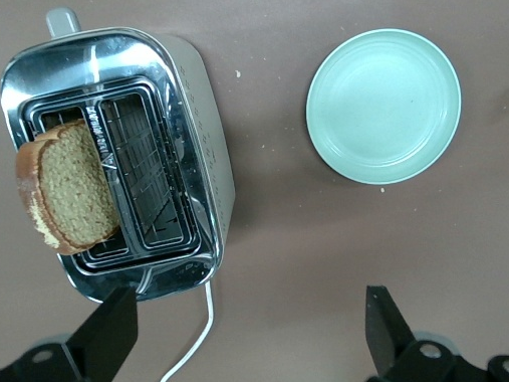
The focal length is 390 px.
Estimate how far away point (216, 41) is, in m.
0.49
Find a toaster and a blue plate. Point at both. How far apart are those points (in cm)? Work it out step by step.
Toaster: at (139, 87), depth ≈ 32.0 cm
Blue plate: at (385, 108), depth ≈ 51.3 cm
Difference in the image plane ≈ 25.6 cm
Depth difference = 51.3 - 32.0 = 19.3 cm
Straight-line distance = √(difference in the image plane² + depth difference²) = √(25.6² + 19.3²) = 32.1 cm
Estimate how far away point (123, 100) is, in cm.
33.9
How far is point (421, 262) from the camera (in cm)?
57.6
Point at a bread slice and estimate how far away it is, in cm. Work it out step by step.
Location: (63, 187)
Opposite edges: (45, 133), (84, 250)
Size in pixels = √((84 - 45)² + (250 - 133)²) = 123 px
Physical size ≈ 10.1 cm
Distance = focal length · physical size / size in pixels = 390 · 10.1 / 123 = 32.0 cm
